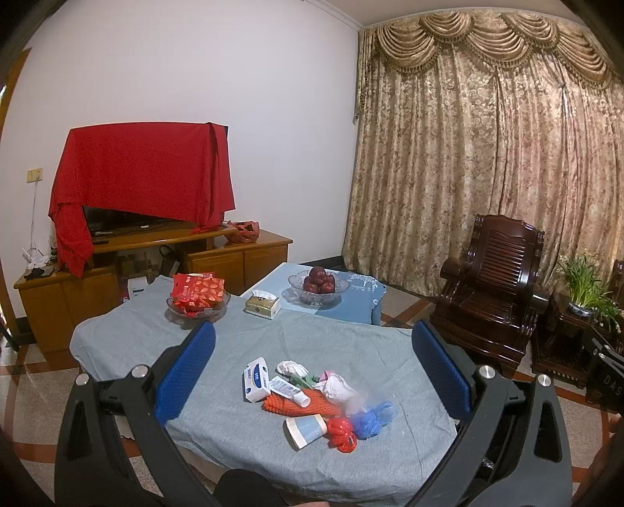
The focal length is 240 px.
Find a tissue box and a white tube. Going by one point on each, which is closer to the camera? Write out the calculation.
Tissue box: pixel (263, 307), depth ≈ 87.7 cm
White tube: pixel (278, 384), depth ≈ 53.3 cm
Comparison: 53.3 < 87.7
Answer: white tube
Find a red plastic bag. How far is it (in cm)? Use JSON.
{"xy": [248, 233], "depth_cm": 165.5}
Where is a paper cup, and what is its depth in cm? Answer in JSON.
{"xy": [306, 428], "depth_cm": 40.2}
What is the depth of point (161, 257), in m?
1.513
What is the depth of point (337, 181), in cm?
271.8
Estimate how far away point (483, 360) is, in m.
1.263
